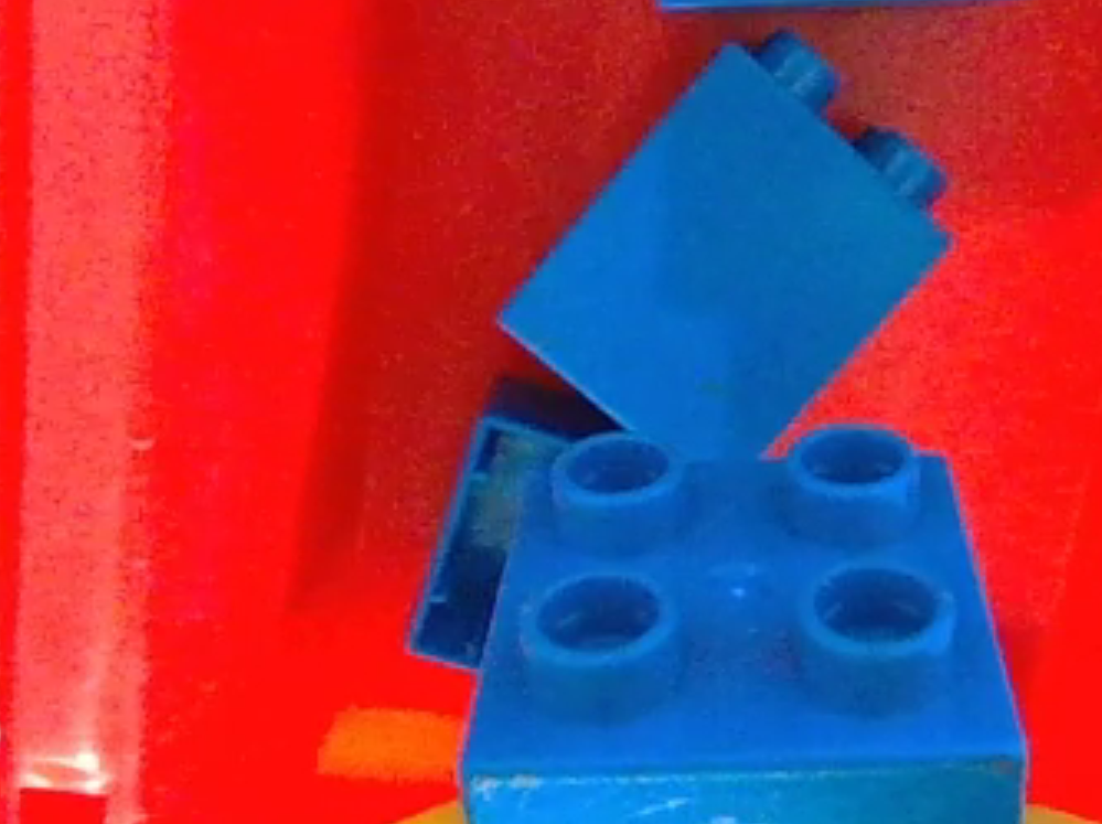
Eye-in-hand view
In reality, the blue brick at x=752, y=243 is 3.7 cm wide.
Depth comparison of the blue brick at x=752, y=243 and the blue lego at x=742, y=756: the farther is the blue brick.
